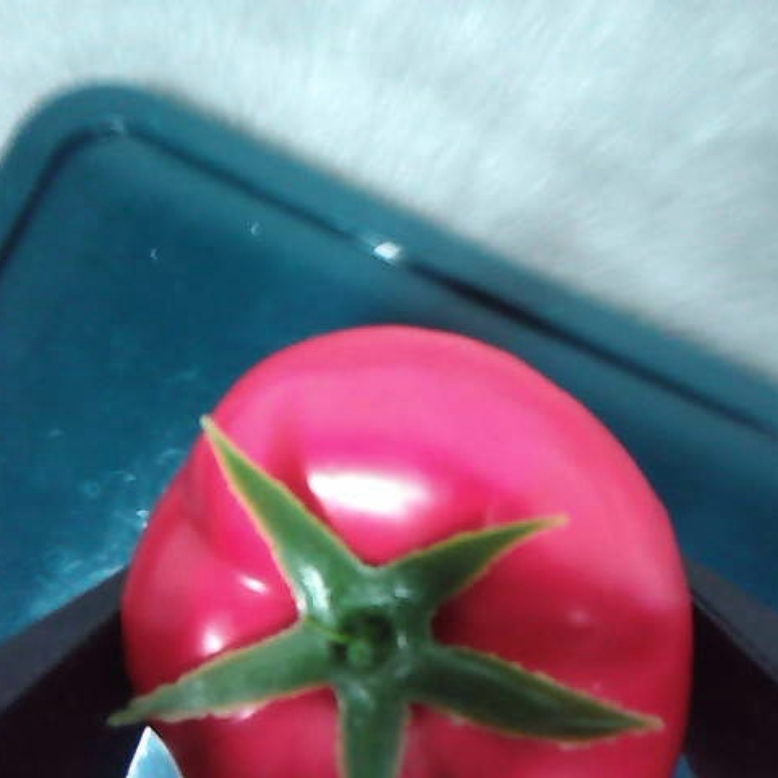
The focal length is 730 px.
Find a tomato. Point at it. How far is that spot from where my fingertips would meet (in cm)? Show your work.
Where the fingertips would meet: pixel (414, 562), depth ≈ 12.3 cm
Tomato: pixel (415, 438), depth ≈ 8.8 cm
Forward = object depth - fingertip depth = 8.8 - 12.3 = -3.5 cm
Right of the fingertips ≈ 0.0 cm
Down from the fingertips ≈ -2.3 cm
Total distance = sqrt(forward^2 + right^2 + down^2) = sqrt((-3.5)^2 + 0.0^2 + (-2.3)^2) = 4.2 cm
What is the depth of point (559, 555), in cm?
8.6
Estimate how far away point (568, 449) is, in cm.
9.3
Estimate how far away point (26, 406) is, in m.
0.174
